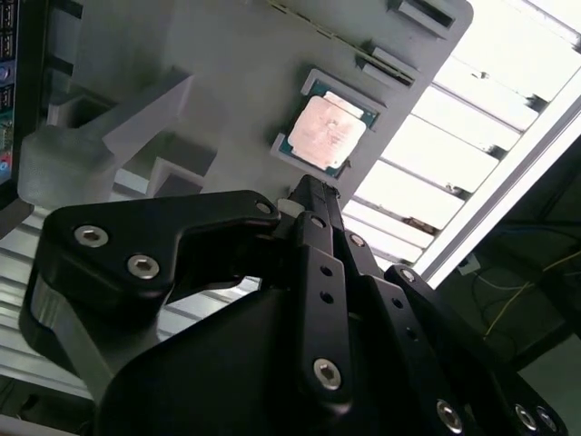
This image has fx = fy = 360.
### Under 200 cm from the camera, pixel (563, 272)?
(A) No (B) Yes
(B) Yes

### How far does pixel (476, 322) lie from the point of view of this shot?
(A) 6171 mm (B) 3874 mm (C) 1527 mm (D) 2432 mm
(C) 1527 mm

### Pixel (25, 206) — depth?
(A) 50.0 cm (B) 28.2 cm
(B) 28.2 cm

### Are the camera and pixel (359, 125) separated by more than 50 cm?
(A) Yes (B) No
(B) No

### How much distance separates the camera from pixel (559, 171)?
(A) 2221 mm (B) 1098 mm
(B) 1098 mm

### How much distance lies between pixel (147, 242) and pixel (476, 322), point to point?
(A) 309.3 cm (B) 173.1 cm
(B) 173.1 cm

